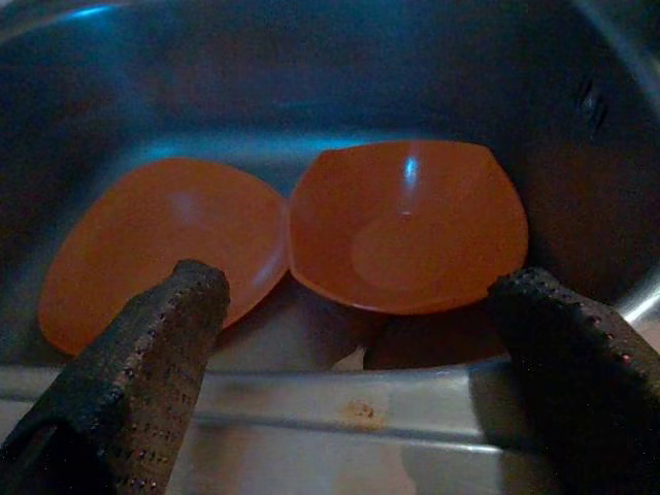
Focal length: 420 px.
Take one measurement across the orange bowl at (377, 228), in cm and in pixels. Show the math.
Actual span ~ 17.8 cm
Endpoints: (289, 233), (526, 222)
Apparent span = sqrt((526 - 289)**2 + (233 - 222)**2) = 237 px
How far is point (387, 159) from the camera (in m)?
0.38
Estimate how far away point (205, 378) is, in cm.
10.2
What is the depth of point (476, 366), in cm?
9.8
